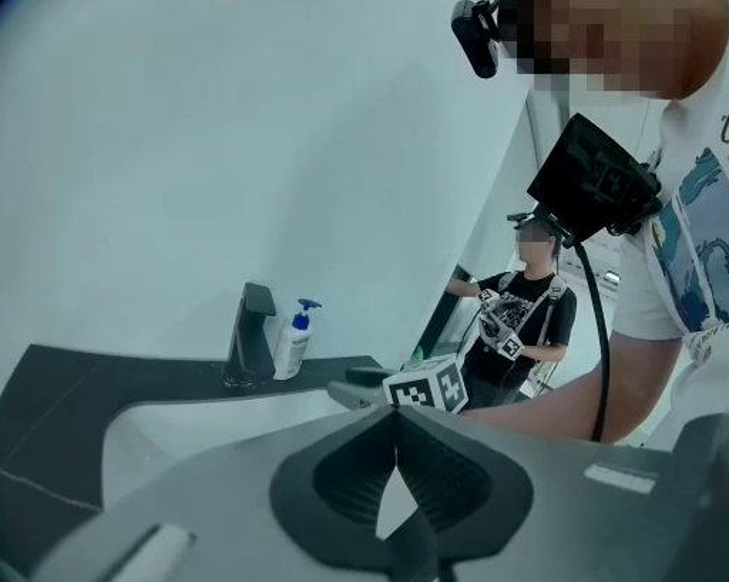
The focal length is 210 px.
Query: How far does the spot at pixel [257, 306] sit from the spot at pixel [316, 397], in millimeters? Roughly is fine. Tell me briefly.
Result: My estimate is 256 mm.
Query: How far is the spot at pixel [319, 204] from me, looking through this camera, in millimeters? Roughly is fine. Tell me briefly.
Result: It's roughly 415 mm from the lens.
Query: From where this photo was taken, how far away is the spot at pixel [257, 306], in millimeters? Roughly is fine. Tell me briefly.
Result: That's 313 mm.
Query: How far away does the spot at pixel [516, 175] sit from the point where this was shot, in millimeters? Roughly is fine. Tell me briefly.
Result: It's roughly 1288 mm from the lens.
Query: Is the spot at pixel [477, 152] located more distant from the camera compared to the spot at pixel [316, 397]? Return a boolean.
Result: true
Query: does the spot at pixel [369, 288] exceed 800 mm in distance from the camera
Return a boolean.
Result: false
